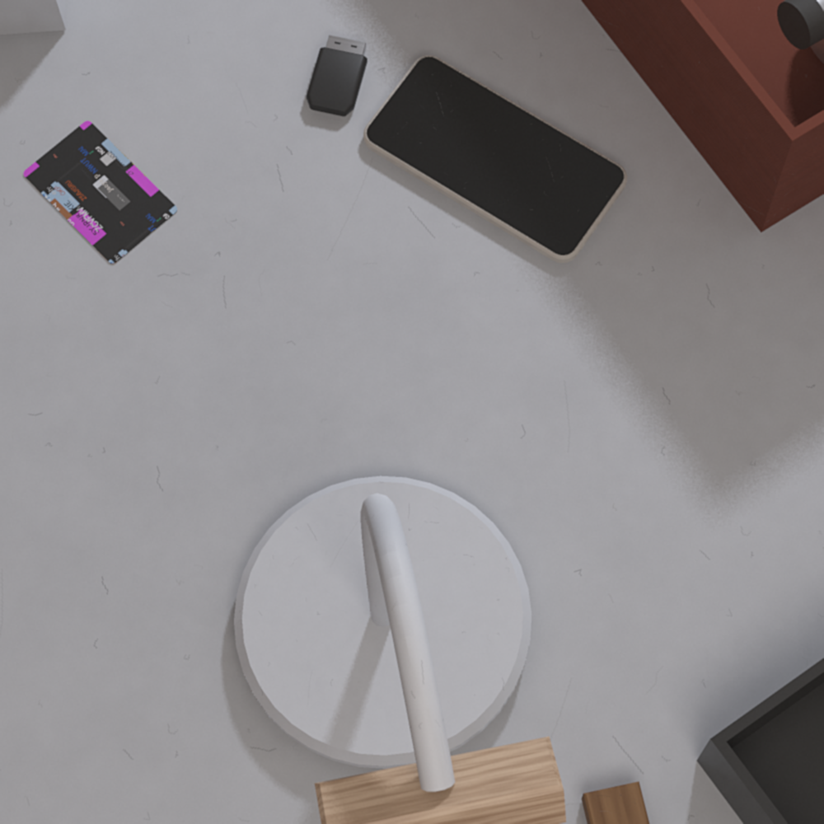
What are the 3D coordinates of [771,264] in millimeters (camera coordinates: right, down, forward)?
(217, -89, 1252)

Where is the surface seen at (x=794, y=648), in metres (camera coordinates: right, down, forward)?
(0.216, 0.133, 1.171)

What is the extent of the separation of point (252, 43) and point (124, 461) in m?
0.285

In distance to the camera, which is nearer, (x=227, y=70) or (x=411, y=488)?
(x=411, y=488)

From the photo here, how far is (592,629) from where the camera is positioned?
1176mm

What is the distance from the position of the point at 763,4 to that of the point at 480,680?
47.3 centimetres

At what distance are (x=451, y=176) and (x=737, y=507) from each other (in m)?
0.266

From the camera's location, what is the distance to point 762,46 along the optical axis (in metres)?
1.299

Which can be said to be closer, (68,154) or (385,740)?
(385,740)

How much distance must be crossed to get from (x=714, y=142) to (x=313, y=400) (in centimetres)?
28.6

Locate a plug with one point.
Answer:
(337, 76)

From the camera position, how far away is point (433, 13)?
4.311 feet

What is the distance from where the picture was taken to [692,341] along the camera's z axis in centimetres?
123.5

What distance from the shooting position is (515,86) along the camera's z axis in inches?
51.00

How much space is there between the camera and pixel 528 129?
4.185 ft

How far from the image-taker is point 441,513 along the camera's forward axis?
118.2 centimetres

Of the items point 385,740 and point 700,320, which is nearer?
point 385,740

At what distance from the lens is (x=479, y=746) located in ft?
3.788
